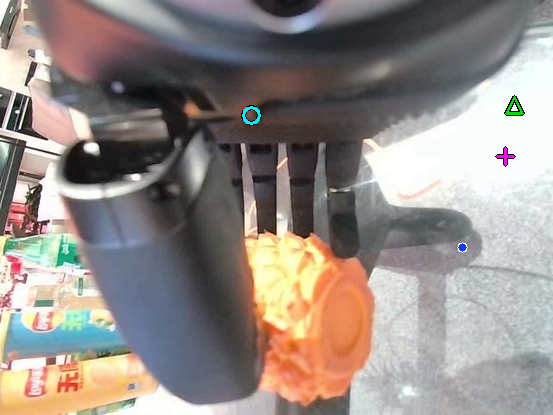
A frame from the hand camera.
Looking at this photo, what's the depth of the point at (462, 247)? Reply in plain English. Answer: That's 5.6 in.
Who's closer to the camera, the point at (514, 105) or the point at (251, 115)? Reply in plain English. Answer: It's the point at (251, 115).
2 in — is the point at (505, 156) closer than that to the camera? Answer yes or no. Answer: no
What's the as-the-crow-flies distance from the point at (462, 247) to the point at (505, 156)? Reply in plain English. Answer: Roughly 2.0 in in a straight line.
